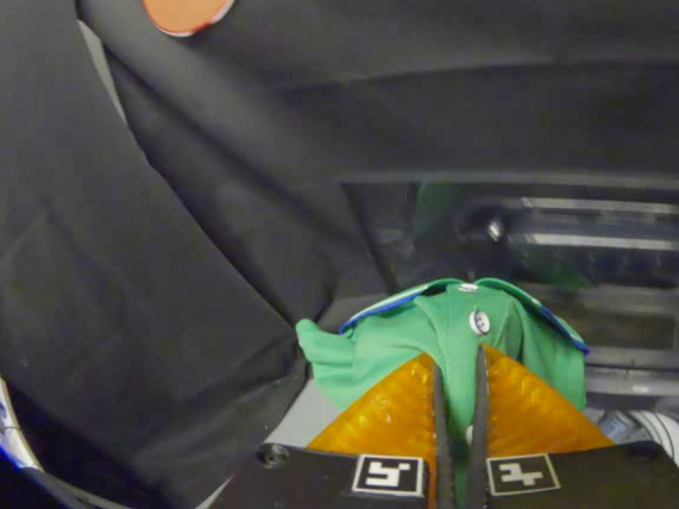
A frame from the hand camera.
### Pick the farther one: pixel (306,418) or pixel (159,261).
pixel (306,418)

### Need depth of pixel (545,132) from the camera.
459mm

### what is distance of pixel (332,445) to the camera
89mm

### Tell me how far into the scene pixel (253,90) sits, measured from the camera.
621mm

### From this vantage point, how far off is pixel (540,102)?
422mm

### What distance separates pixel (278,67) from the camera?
558mm

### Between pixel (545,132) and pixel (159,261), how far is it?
890mm

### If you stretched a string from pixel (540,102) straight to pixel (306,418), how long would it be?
1174mm

